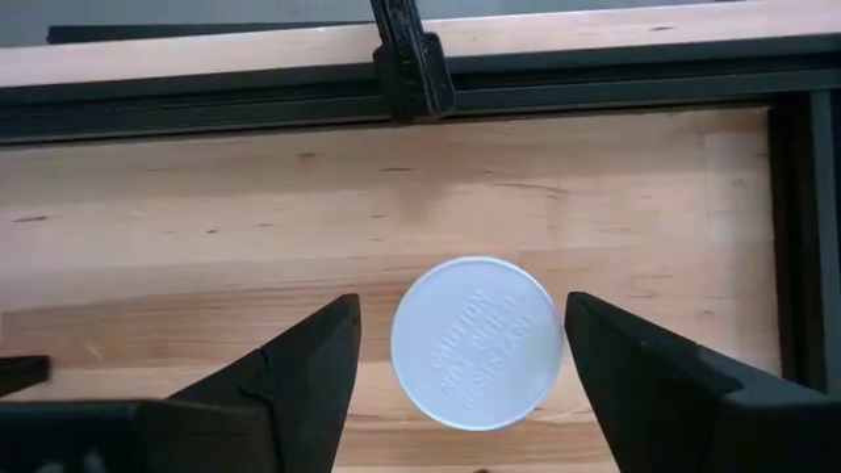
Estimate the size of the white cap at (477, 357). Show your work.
True size: about 4.5 cm
Opposite edges: (477, 256), (477, 430)
Apparent size = 430 - 256 = 174 px
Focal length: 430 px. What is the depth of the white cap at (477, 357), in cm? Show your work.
Depth = focal length * true size / apparent size = 430 * 4.5 / 174 = 11.1 cm
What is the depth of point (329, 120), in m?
0.162
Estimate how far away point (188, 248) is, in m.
0.180
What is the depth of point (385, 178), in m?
0.176
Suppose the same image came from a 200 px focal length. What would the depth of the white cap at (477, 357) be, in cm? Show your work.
Depth = focal length * true size / apparent size = 200 * 4.5 / 174 = 5.2 cm
